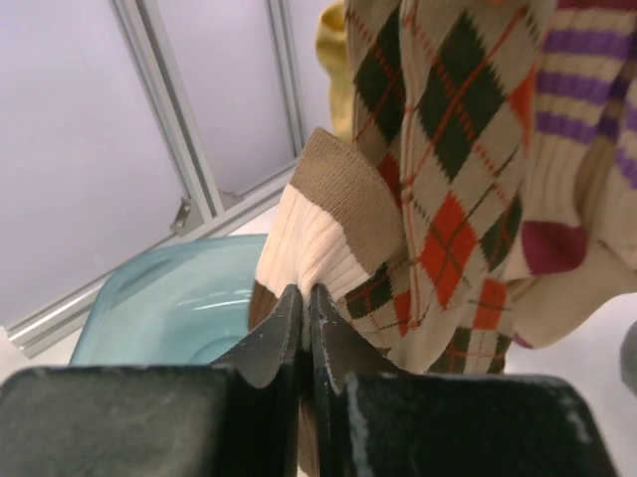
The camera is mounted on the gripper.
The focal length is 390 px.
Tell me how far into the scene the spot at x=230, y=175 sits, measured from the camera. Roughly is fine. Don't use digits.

Seventy-five centimetres.

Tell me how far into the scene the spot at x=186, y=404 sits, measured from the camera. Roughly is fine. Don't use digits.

Three centimetres.

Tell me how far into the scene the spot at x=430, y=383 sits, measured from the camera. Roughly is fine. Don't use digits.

Three centimetres.

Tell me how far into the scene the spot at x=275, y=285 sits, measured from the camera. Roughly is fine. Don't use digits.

Sixteen centimetres.

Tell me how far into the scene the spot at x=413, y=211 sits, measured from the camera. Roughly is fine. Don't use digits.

Fifteen centimetres.

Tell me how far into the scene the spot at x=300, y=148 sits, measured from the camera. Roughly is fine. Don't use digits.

Eighty-five centimetres.

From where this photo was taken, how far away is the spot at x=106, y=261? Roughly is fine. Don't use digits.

Sixty-five centimetres.

